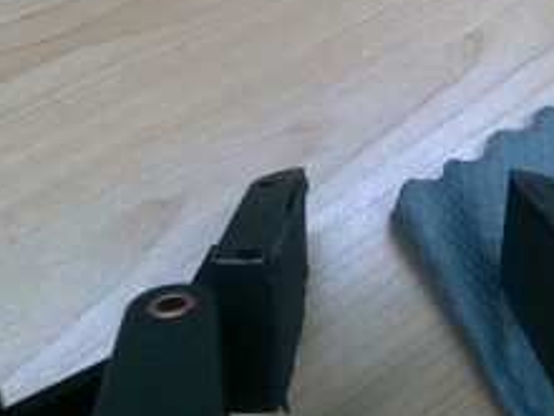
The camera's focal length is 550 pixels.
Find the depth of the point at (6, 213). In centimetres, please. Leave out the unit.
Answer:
12.4
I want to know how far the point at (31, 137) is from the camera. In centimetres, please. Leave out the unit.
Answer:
13.2
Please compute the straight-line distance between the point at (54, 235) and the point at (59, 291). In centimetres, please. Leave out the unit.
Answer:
1.2
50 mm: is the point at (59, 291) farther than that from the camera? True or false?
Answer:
true
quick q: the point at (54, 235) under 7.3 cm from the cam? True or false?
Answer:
false
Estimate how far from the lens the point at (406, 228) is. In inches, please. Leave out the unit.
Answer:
4.3
